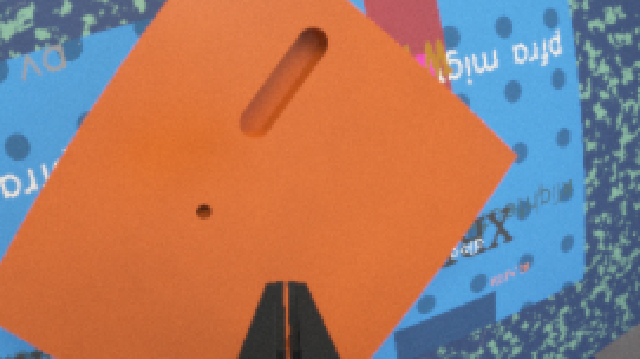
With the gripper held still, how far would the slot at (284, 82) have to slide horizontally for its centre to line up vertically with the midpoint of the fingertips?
~0.048 metres
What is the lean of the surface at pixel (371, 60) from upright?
~90°
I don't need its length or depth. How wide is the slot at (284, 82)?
~0.014 metres
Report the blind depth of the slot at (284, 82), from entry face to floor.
~0.015 metres
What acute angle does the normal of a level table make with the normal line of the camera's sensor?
~22°
